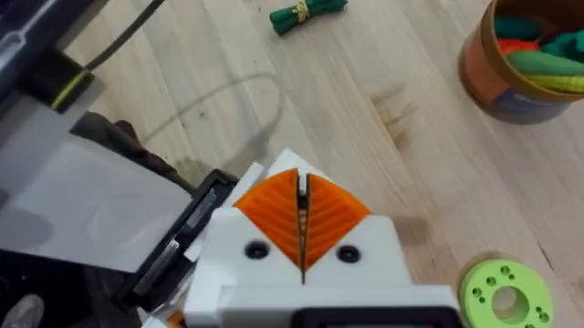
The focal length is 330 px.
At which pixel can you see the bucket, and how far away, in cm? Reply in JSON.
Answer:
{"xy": [535, 59], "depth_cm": 30.8}

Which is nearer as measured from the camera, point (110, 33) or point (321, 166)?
point (321, 166)

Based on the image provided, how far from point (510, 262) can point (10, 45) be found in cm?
42.9

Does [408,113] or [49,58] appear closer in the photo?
[49,58]

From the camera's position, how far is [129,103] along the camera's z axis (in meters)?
0.44

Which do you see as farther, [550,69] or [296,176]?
[550,69]

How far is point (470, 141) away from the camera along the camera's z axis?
0.40m

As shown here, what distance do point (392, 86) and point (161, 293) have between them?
33.9 cm

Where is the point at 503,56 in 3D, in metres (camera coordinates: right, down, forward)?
(0.193, -0.095, 0.310)

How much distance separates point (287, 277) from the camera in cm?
10.2

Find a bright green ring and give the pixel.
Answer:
[506, 292]

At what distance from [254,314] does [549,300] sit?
388mm

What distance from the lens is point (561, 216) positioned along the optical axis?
1.237 feet

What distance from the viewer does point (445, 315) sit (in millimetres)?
87

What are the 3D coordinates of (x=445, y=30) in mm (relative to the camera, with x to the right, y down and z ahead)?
(190, -164, 424)

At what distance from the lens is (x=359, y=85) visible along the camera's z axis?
16.48 inches

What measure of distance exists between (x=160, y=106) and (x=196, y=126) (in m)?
0.06

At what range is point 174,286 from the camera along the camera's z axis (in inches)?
8.40

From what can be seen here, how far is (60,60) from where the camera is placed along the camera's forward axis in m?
0.12
